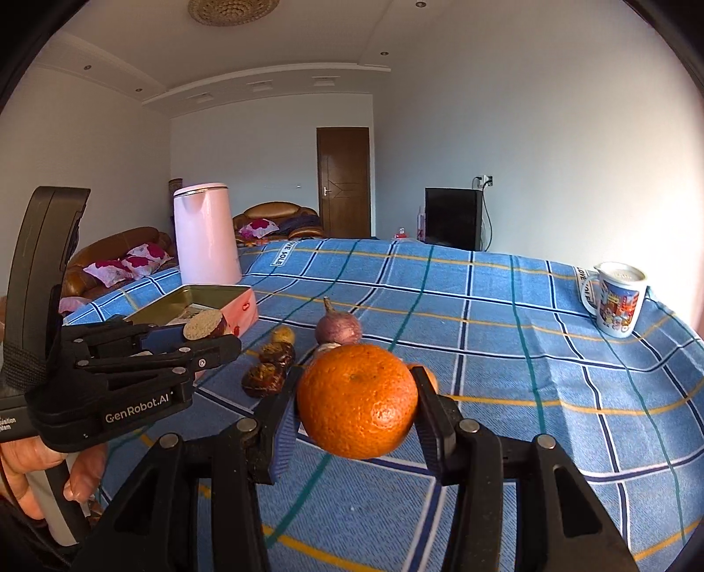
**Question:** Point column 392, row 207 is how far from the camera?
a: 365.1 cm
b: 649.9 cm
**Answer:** a

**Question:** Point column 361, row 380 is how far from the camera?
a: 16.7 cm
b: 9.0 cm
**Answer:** b

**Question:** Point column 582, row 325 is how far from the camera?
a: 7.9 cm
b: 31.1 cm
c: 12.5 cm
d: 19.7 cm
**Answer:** b

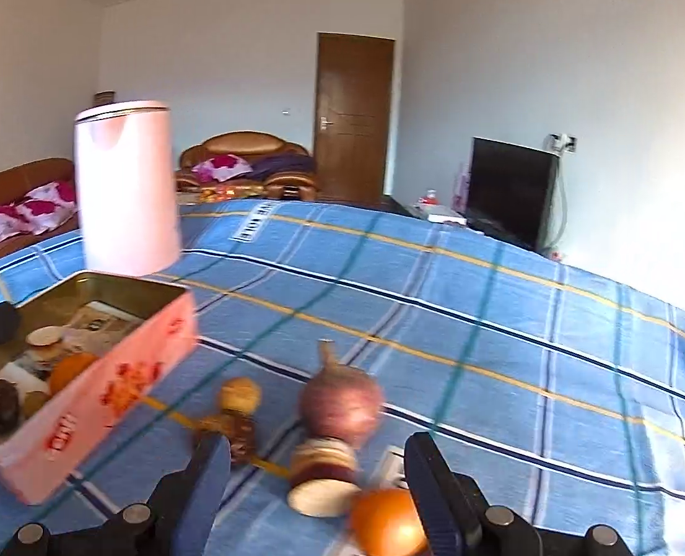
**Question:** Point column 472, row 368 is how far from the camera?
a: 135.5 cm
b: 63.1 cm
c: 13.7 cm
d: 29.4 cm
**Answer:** d

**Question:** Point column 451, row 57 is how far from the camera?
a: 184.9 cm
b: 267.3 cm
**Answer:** b

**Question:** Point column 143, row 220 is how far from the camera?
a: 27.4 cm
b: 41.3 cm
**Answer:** b

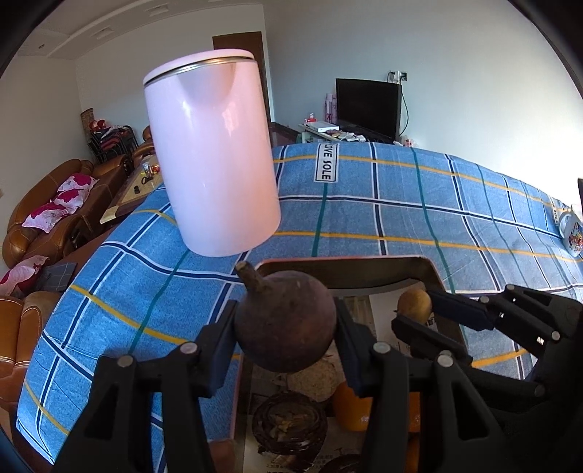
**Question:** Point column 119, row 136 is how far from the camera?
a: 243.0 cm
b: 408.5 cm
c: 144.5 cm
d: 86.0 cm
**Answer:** a

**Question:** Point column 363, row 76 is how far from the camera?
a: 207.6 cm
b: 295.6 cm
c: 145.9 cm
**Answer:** c

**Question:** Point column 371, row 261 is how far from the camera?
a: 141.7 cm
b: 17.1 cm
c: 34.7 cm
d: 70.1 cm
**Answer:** b

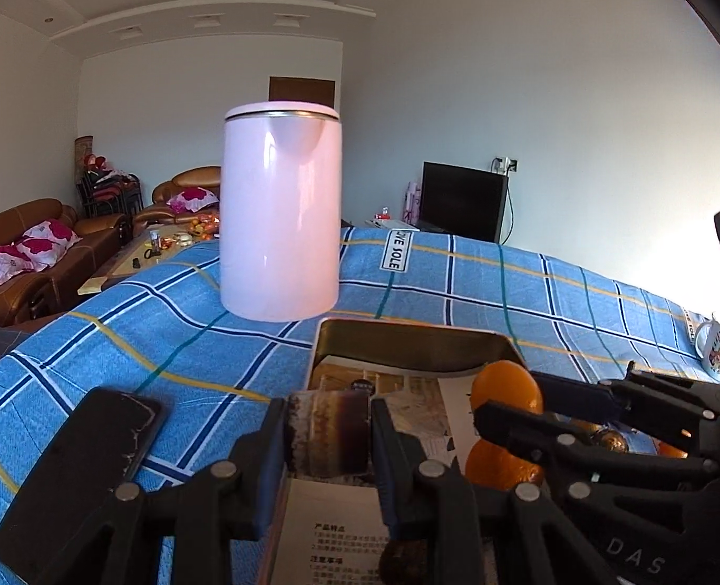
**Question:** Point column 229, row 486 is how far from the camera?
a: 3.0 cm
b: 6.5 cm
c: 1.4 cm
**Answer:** b

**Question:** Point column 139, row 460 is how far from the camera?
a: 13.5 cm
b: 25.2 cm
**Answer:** a

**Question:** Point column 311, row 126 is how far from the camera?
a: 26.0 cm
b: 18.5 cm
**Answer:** a

